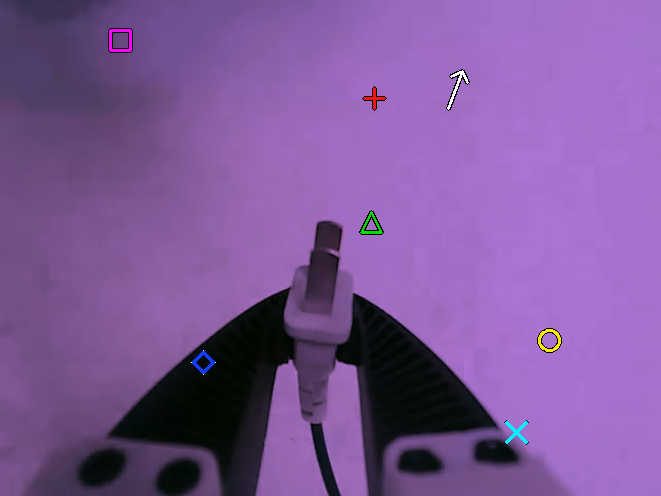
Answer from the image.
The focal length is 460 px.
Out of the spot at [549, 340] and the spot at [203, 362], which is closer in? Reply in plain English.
Closer: the spot at [203, 362]
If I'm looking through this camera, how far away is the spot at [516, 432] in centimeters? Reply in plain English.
Estimated at 23.4 cm.
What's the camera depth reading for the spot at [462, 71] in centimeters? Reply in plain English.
It's 21.5 cm away.
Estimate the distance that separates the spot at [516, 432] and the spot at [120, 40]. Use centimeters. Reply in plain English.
27.0 cm
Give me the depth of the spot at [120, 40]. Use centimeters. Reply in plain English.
That's 22.0 cm.
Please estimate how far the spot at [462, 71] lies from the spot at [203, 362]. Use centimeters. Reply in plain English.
Around 17.7 cm.
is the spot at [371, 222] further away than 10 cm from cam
Yes.
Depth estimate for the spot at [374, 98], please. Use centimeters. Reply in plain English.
About 21.8 cm.
